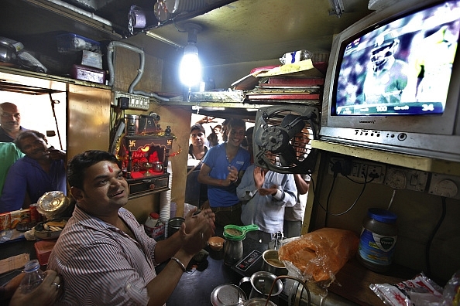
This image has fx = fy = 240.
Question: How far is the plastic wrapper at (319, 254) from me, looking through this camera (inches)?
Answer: Approximately 30.4 in

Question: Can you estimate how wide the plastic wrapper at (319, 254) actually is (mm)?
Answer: Approximately 249 mm

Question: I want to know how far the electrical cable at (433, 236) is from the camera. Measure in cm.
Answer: Approximately 74.9 cm

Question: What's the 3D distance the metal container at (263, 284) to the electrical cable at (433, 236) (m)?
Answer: Approximately 0.569 m

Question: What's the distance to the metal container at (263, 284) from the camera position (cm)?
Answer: Approximately 86.9 cm

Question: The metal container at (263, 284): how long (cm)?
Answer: Approximately 15.4 cm

